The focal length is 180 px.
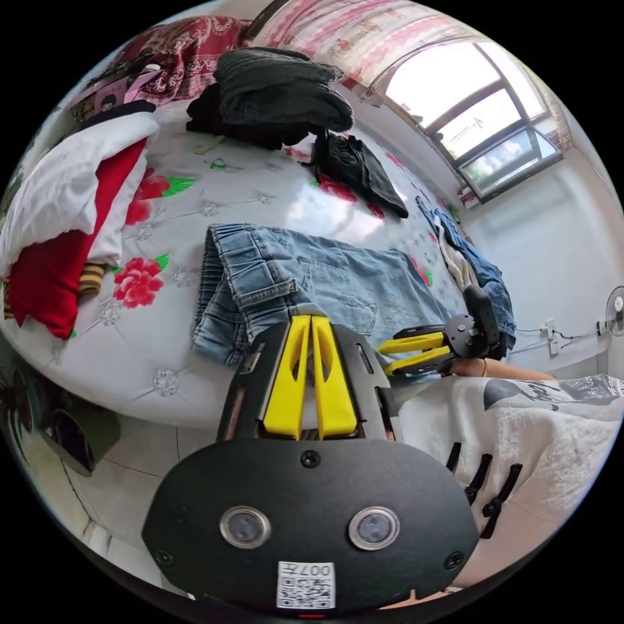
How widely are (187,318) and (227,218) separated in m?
0.16

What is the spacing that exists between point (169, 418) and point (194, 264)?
7.34 inches

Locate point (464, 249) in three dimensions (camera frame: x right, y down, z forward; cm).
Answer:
(78.5, -35.3, 72.0)

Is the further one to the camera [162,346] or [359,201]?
[359,201]

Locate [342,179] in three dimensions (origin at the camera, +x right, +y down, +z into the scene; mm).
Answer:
(79, -370, 408)

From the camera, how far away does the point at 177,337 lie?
16.5 centimetres

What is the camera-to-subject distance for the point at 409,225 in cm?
57.0

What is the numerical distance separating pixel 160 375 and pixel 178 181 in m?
0.30

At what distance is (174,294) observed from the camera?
0.18 meters

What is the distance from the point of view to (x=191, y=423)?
0.512 ft

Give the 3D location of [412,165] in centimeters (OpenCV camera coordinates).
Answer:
(86.5, -132.6, 112.7)

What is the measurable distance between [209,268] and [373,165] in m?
0.59

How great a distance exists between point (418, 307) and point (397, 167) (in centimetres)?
113.3

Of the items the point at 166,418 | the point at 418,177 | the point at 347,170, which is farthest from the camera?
the point at 418,177

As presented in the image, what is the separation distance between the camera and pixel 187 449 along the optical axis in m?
0.59

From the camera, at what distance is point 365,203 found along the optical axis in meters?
0.45

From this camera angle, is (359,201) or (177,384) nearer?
(177,384)

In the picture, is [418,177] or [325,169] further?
[418,177]

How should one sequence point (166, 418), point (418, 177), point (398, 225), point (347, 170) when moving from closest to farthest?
point (166, 418) → point (347, 170) → point (398, 225) → point (418, 177)

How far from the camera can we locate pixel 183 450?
582 millimetres

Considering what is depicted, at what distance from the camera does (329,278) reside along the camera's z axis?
0.27 m

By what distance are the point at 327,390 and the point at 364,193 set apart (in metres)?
0.55

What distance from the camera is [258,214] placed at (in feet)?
0.87
